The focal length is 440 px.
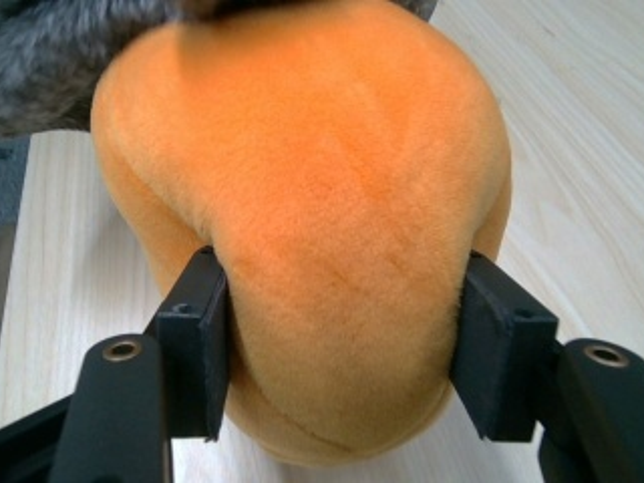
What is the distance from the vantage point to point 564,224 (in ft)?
0.707

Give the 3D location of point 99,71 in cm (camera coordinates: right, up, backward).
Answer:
(-6.3, 4.8, -11.9)

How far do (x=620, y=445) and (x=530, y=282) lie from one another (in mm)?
156

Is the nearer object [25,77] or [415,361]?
[415,361]

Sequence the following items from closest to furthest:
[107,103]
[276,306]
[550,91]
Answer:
[276,306] → [107,103] → [550,91]

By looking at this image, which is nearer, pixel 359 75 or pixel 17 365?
pixel 359 75

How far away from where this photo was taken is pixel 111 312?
17.3 cm

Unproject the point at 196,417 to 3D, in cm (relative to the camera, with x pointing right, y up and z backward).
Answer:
(-2.1, -2.9, -7.1)

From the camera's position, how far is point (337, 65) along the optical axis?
0.088 m

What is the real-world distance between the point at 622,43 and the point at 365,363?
0.348 metres

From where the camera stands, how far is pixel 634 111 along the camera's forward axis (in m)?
0.270

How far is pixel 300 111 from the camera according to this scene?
0.084 meters

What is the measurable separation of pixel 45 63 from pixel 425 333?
0.121 metres

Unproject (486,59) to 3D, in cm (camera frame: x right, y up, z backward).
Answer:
(10.8, 12.0, -29.5)

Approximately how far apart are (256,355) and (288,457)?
1.05 inches

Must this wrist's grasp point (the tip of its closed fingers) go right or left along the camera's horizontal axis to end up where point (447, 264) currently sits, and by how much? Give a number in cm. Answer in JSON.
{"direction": "right", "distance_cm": 2.2}

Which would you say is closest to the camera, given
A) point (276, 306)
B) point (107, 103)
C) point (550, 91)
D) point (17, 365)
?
point (276, 306)

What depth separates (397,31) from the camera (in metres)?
0.093

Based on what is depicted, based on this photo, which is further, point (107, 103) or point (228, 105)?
point (107, 103)

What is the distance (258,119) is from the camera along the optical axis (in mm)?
83

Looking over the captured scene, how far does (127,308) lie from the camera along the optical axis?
0.572ft

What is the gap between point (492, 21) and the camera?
1.065 feet

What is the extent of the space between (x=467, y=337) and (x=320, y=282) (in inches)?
1.13

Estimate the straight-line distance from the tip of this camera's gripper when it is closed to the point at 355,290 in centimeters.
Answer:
3.6

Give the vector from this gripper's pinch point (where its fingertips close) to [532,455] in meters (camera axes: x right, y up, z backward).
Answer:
(0.070, -0.067, -0.041)

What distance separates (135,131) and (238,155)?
0.034 meters

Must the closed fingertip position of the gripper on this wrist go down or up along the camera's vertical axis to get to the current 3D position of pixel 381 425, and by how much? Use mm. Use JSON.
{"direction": "down", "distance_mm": 28}
